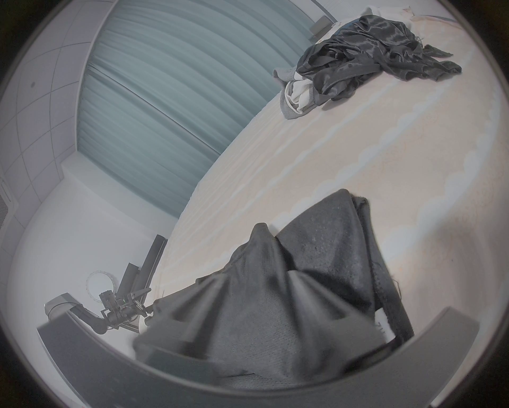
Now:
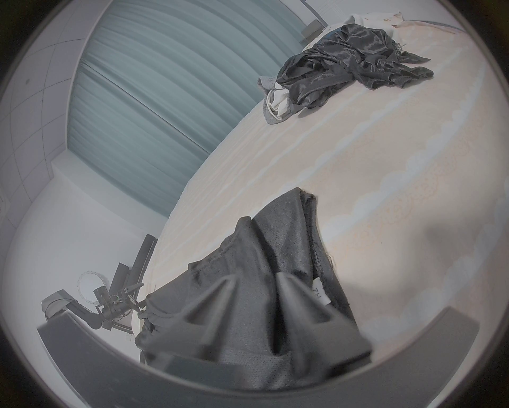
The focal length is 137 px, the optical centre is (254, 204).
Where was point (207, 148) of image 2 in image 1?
[218, 149]
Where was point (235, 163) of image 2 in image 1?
[250, 161]
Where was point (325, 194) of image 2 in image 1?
[379, 198]
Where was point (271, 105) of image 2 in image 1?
[289, 98]
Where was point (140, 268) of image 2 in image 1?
[150, 269]
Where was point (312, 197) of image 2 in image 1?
[365, 201]
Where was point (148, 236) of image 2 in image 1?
[158, 236]
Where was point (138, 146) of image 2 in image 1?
[149, 148]
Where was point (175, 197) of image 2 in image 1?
[185, 198]
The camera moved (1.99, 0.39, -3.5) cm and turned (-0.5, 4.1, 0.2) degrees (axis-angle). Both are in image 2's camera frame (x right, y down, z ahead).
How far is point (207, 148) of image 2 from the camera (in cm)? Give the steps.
In image 1: (218, 149)
Lens distortion: small
With the camera's turn undone = (218, 149) rotated by (0.5, -4.1, -0.2) degrees = (207, 147)
Parallax in y = 147 − 148 = -1 px, too small to triangulate
Depth by eye ≈ 154.1 cm
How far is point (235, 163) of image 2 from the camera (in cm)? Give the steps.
In image 1: (250, 161)
Lens distortion: small
With the camera's turn undone = (250, 161) rotated by (0.5, -4.1, -0.2) degrees = (240, 160)
Parallax in x = 240 − 235 = 5 px, too small to triangulate
Depth by eye ≈ 38.4 cm
